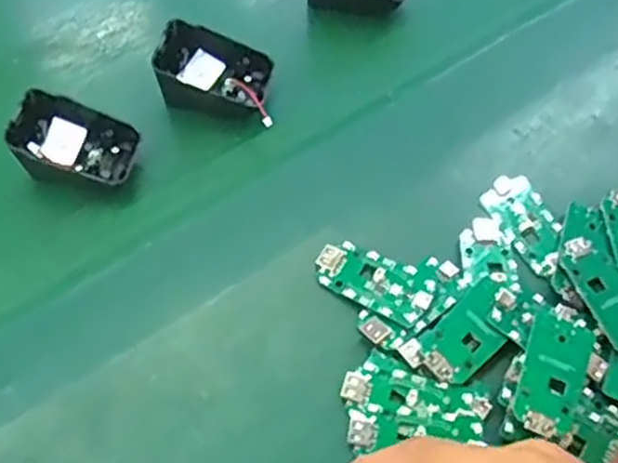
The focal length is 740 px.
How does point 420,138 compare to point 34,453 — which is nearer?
point 34,453

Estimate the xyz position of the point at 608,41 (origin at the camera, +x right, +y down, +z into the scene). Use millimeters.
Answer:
(194, -123, 489)

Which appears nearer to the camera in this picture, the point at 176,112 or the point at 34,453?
the point at 34,453

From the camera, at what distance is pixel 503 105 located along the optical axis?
0.45 metres

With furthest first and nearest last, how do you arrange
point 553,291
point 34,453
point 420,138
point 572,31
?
point 572,31
point 420,138
point 553,291
point 34,453

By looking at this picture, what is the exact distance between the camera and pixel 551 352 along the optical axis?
1.210 feet

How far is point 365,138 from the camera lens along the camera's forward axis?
0.45 m

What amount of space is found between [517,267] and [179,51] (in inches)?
9.13

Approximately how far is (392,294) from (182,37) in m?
0.20

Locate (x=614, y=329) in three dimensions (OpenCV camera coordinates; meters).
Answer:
(0.158, 0.051, 0.382)

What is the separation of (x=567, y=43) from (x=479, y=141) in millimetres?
101

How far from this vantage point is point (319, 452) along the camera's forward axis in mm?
359

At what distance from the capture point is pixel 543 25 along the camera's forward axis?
19.37 inches

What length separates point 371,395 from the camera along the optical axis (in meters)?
0.37

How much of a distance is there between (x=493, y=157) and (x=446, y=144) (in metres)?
0.03

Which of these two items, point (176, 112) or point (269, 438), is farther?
point (176, 112)

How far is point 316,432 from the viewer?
1.187 ft

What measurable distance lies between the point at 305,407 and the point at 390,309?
6.8cm

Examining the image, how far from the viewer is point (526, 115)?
0.45 m

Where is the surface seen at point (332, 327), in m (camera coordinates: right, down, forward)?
(0.012, 0.050, 0.383)

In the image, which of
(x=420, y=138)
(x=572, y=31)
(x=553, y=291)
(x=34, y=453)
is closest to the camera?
(x=34, y=453)

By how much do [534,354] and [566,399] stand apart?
26 millimetres

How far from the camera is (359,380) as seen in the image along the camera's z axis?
1.207 ft
